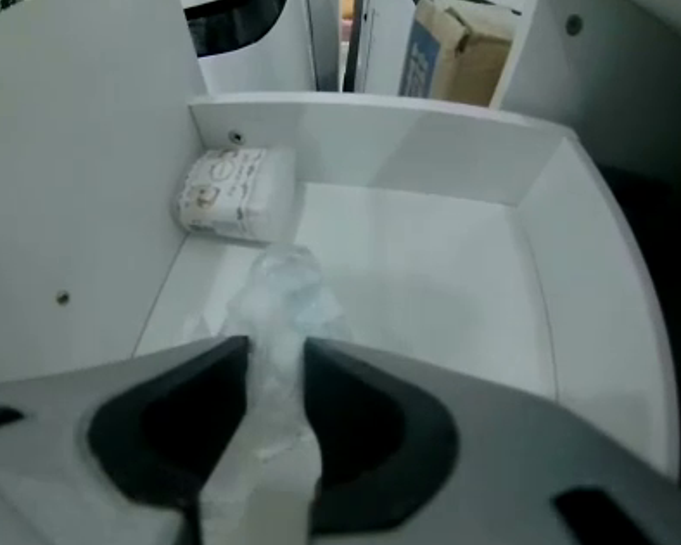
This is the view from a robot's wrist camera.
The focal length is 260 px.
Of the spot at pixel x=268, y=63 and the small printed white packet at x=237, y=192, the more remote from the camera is the spot at pixel x=268, y=63.
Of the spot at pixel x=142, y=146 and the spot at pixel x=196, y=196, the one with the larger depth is the spot at pixel x=196, y=196.
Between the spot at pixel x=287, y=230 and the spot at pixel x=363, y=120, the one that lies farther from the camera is the spot at pixel x=287, y=230.
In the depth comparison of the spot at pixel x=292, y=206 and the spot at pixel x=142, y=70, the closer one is the spot at pixel x=142, y=70.
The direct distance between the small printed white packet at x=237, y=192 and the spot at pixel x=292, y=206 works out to 5.4 cm.
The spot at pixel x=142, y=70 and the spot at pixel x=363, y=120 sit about 15.1 cm from each other.
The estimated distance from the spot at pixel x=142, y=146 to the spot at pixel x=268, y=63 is 42.7 cm.
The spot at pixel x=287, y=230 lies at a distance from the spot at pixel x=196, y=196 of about 7.7 cm.
